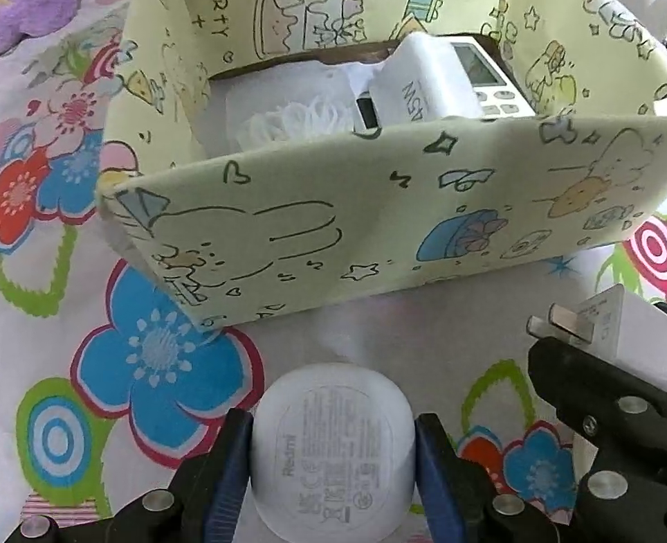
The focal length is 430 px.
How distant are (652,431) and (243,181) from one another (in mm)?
96

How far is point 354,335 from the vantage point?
0.170 m

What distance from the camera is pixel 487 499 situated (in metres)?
0.072

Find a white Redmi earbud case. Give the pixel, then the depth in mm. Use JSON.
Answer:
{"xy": [331, 462], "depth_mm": 100}

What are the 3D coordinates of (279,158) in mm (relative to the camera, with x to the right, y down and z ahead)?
(-11, -23, 85)

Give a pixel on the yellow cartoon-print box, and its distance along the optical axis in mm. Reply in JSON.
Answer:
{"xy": [394, 215], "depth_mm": 111}

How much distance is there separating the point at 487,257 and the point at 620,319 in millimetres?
65

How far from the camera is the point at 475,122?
89mm

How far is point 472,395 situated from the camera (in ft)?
0.527

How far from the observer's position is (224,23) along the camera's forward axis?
0.187 meters

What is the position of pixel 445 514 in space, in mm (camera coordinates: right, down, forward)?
(23, 49, 74)

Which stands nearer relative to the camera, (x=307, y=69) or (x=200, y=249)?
(x=200, y=249)

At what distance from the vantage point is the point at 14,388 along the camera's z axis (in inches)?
6.16

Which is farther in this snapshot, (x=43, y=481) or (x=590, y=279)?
(x=590, y=279)

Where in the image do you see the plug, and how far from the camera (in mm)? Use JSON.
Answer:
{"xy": [635, 348], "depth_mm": 92}

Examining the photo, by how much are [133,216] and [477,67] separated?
196mm

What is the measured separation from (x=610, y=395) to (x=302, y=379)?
0.080 metres

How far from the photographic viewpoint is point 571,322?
0.108m

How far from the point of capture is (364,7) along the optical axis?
0.641ft
